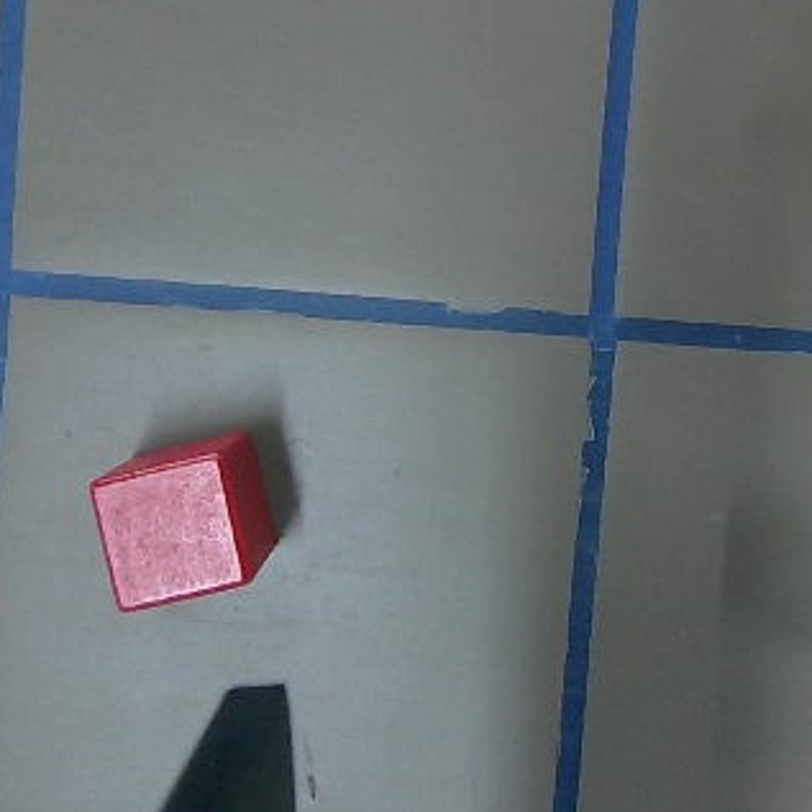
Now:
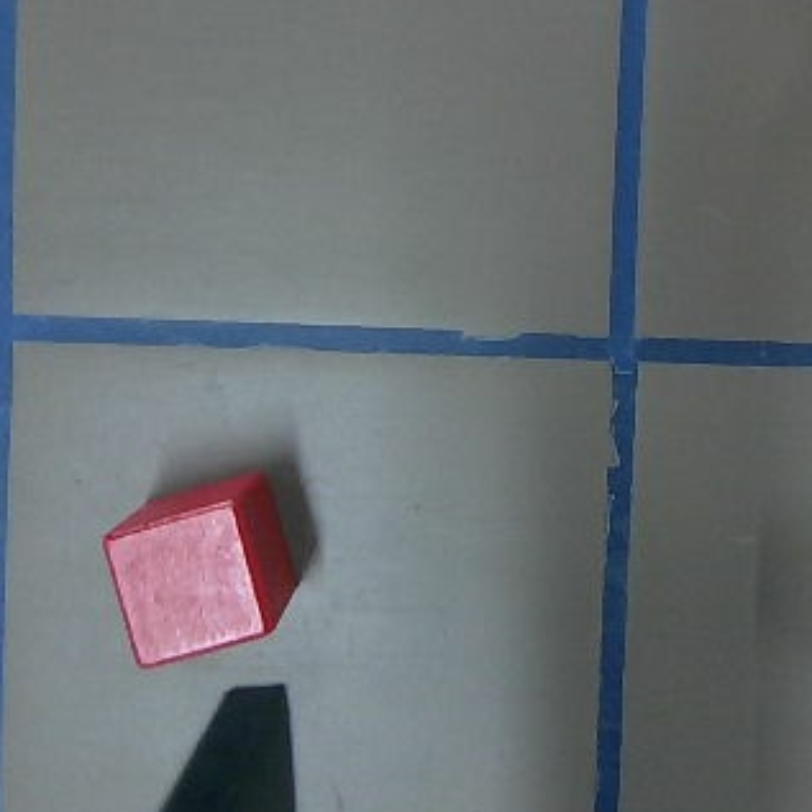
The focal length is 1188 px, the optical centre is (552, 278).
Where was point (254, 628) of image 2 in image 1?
[233, 577]
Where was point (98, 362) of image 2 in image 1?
[93, 319]
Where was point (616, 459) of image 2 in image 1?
[591, 434]
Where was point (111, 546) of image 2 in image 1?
[97, 493]
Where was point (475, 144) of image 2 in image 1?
[466, 123]
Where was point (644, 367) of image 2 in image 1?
[622, 345]
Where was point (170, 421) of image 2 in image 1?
[160, 379]
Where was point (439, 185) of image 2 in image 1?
[430, 161]
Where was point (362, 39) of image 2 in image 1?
[361, 17]
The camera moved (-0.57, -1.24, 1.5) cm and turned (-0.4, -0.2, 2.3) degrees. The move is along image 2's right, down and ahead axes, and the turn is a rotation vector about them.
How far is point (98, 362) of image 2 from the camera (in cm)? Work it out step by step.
Match in image 1: (93, 319)
Lens distortion: small
With the camera's turn undone = (93, 319) rotated by (0.4, 0.2, -2.3) degrees = (100, 329)
Shift in y = 329 − 362 = -33 px
Pixels from centre = 329 − 278 = 51 px
Depth = (focal length × move down − pixels from centre × move ahead) ÷ shift = (1188 × (-1.24) − 51 × 1.5) ÷ (-33) = (-1473.12 − 76.5) ÷ (-33) = -1549.62 ÷ (-33) = 47.0 cm
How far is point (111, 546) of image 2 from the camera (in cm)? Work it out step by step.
Match in image 1: (97, 493)
Lens distortion: small
With the camera's turn undone = (97, 493) rotated by (0.4, 0.2, -2.3) degrees = (111, 502)
Shift in y = 502 − 546 = -44 px
Pixels from centre = 502 − 278 = 224 px
Depth = (focal length × move down − pixels from centre × move ahead) ÷ shift = (1188 × (-1.24) − 224 × 1.5) ÷ (-44) = (-1473.12 − 336) ÷ (-44) = -1809.12 ÷ (-44) = 41.1 cm
